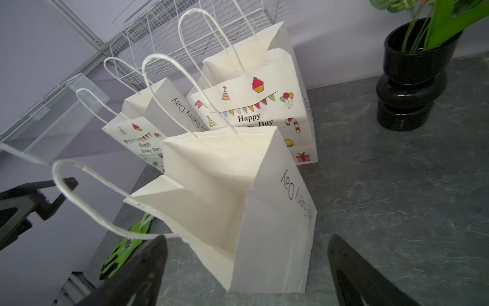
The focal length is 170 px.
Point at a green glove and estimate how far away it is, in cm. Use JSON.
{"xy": [128, 244], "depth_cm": 55.4}
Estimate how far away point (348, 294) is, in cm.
7.7
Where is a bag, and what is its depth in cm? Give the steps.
Position in the image: (263, 230)
Opposite edges: (220, 129), (220, 282)
Apparent size = 282 - 129 = 153 px
Actual size ≈ 15.9 cm
Depth = focal length × actual size / apparent size = 170 × 15.9 / 153 = 17.7 cm
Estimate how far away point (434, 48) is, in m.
0.262
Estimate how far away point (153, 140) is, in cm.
46.8
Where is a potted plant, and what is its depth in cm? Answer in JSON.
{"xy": [410, 80], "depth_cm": 29.9}
